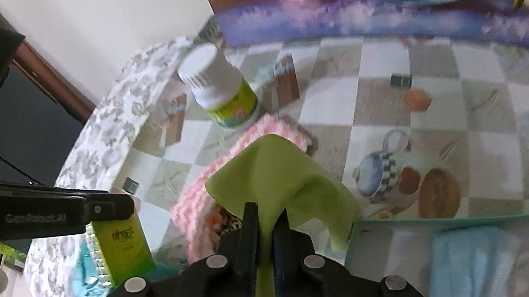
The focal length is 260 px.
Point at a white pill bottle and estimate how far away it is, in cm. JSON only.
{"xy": [221, 90], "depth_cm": 27.0}
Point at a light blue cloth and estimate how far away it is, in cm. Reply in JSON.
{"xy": [469, 255], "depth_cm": 12.5}
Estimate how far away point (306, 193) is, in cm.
13.0
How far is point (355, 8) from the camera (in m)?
0.300
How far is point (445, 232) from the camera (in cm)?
15.3
